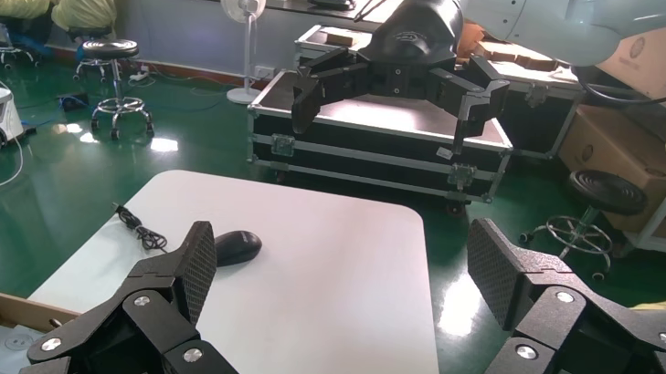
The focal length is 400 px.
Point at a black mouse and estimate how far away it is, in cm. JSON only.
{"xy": [237, 247], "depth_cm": 64.1}
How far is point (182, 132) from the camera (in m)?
2.67
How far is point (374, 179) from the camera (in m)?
1.98
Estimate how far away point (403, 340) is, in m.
0.54
